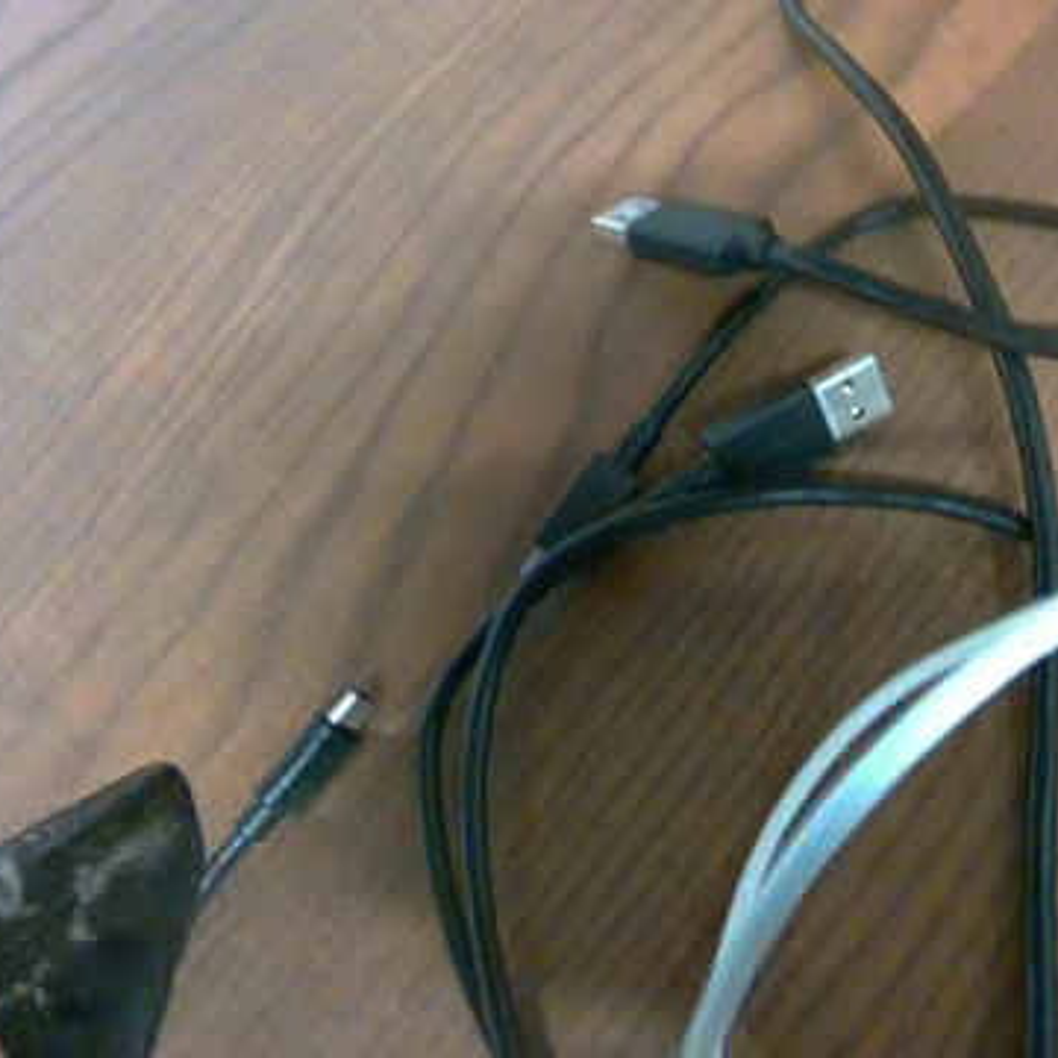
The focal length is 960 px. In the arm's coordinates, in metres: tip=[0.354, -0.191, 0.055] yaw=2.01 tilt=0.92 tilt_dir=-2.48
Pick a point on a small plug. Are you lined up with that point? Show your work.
Small plug: at (333, 721)
Where the gripper would land if lowered straight down: (762, 918)
Gap right in the picture ≈ -0.079 m
Gap up in the picture ≈ 0.035 m
Picture right, in the arm's axes = (cos(yaw), sin(yaw)) = (cos(2.01), sin(2.01)) = (-0.425, 0.905)
Picture up, in the arm's axes = (-sin(yaw), cos(yaw)) = (-0.905, -0.425)
Move = gap right × picture right + gap up × picture up = -0.079 × (-0.425, 0.905) + 0.035 × (-0.905, -0.425) = (0.002, -0.086) m
Target = tip + move = (0.354, -0.191) + (0.002, -0.086) = (0.356, -0.277) m
Length of the move = √(0.002² + (-0.086)²) = 0.086 m
Lined up (within 0.02 m)? 0.086 ≥ 0.02, so no
